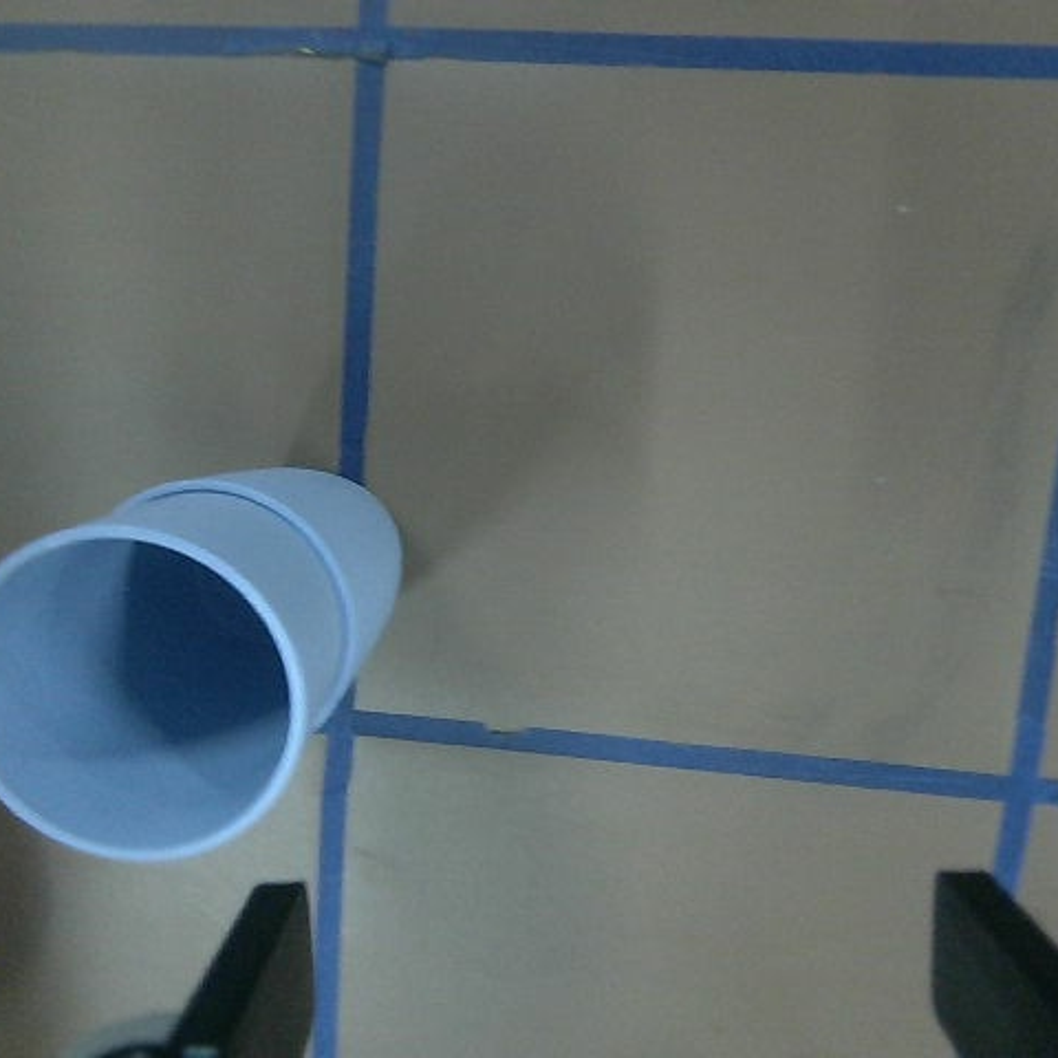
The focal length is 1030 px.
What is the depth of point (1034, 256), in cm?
32.5
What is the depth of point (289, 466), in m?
0.366
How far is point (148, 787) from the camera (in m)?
0.250
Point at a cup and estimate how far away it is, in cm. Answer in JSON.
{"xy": [150, 660], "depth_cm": 29.2}
